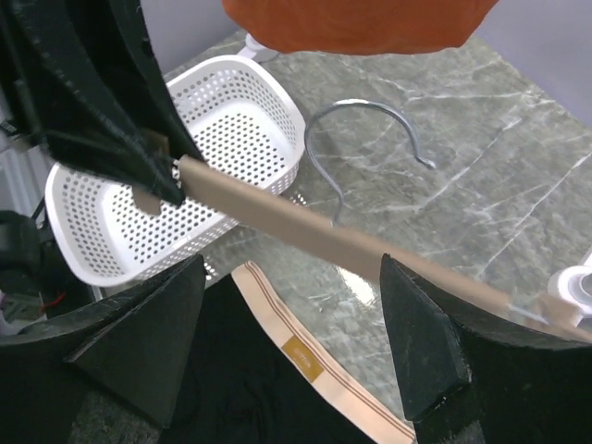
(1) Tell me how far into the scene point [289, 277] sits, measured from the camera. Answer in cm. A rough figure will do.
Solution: about 49 centimeters
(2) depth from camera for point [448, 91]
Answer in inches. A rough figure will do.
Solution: about 22 inches
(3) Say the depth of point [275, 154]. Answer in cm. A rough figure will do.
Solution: about 56 centimeters
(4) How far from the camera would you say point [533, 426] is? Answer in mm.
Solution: about 54 millimeters
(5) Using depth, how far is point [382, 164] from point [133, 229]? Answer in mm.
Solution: about 388 millimeters
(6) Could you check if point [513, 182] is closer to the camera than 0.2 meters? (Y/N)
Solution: N
